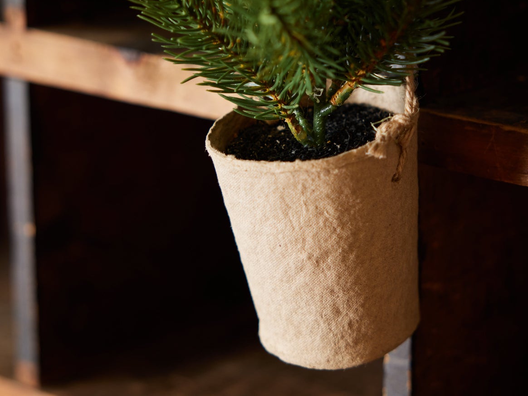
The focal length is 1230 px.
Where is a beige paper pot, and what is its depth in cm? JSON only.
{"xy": [328, 242], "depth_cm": 50.0}
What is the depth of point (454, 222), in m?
0.597
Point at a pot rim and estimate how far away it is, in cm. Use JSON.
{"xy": [295, 163], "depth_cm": 48.5}
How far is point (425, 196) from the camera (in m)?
0.579
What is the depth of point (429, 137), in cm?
55.7
